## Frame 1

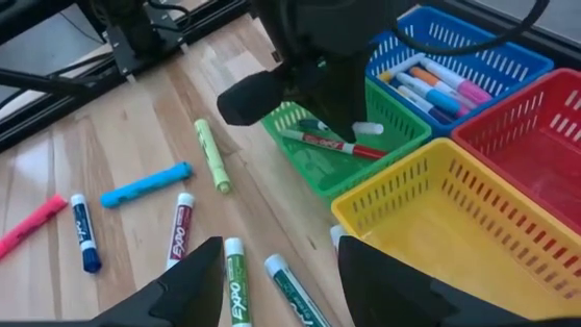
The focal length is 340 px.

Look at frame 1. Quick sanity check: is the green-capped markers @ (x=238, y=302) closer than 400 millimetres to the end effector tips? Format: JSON {"result": true}
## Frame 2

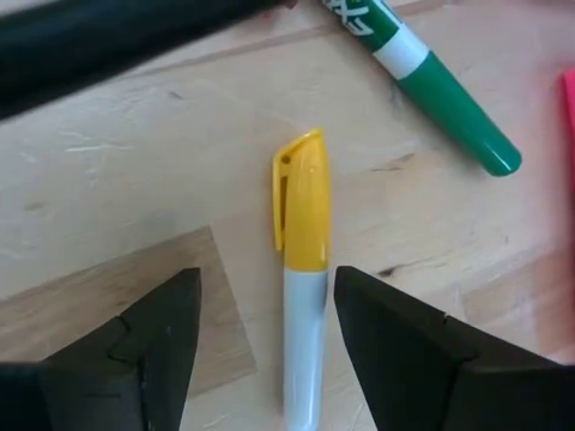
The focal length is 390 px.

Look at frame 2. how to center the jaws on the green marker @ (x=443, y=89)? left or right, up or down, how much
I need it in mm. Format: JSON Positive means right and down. {"right_mm": 36, "down_mm": -53}
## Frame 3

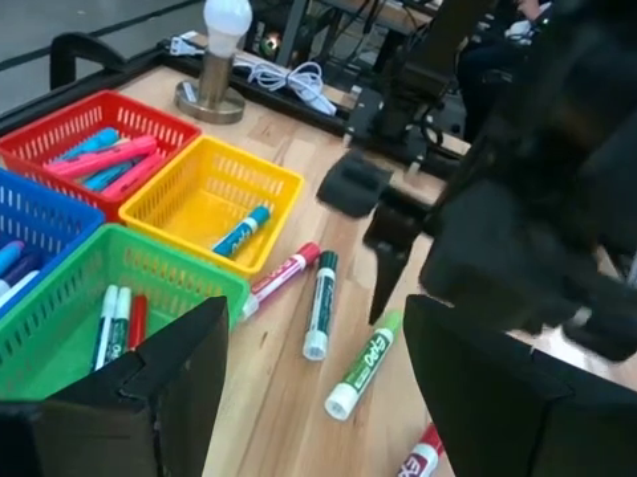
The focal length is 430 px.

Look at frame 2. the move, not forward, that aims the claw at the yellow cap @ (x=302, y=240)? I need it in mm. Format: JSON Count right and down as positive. {"right_mm": 4, "down_mm": -23}
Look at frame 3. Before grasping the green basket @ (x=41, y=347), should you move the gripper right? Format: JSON {"result": false}
